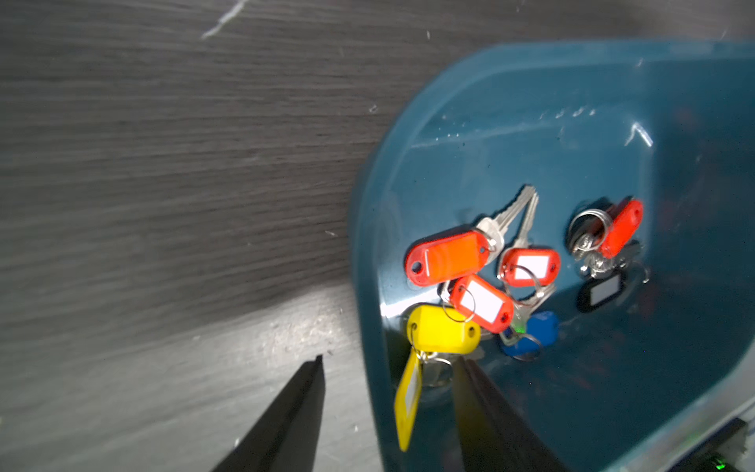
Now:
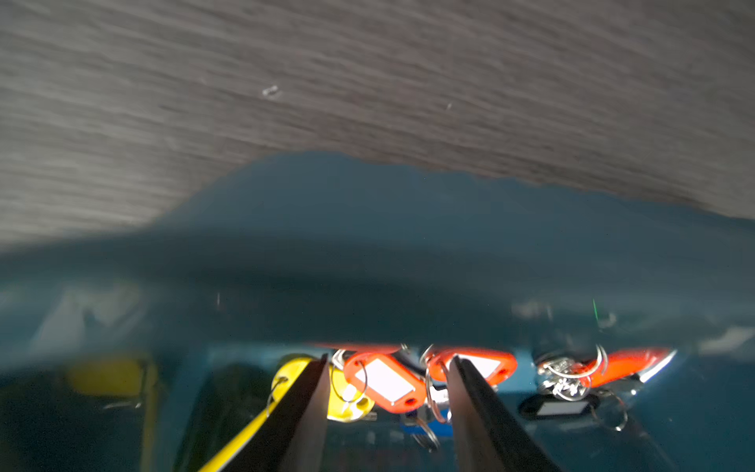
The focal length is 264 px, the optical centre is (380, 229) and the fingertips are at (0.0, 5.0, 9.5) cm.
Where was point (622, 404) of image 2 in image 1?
[639, 263]
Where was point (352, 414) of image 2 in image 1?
[469, 345]
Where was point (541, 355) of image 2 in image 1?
[570, 240]
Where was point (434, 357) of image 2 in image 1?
[507, 265]
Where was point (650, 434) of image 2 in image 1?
[673, 276]
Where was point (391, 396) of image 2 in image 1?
[489, 317]
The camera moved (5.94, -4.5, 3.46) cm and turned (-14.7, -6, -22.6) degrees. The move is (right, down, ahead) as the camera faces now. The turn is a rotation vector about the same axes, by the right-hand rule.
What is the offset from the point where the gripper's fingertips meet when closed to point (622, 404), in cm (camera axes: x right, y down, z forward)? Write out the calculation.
In image 1: (639, 263)
Lens distortion: small, but non-square pixels can throw off triangulation
Depth ≈ 15.0 cm
Right of the camera ≈ 13.8 cm
Down from the camera ≈ 9.3 cm
From the fingertips = (right, down, depth) - fingertips = (13.8, 9.3, 15.0) - (0.0, 5.0, 9.5) = (13.8, 4.3, 5.5) cm
Would closing now pinch that exact spot? no
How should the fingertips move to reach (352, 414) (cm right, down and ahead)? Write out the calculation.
In image 1: (469, 345)
Lens distortion: small
With the camera's turn undone = (469, 345) rotated by (14.7, 6, 22.6) degrees = (454, 303)
Parallax in y = 303 - 414 = -111 px
Pixels from centre = 303 - 229 = 74 px
Depth = (focal length * move down - pixels from centre * move ahead) / parallax = (264 * (-4.5) - 74 * 3.46) / (-111) = (-1188 - 256.04) / (-111) = -1444.04 / (-111) = 13.0 cm
Right of the camera ≈ -1.4 cm
Down from the camera ≈ 8.5 cm
From the fingertips = (right, down, depth) - fingertips = (-1.4, 8.5, 13.0) - (0.0, 5.0, 9.5) = (-1.4, 3.5, 3.5) cm
Would closing now pinch that exact spot? no
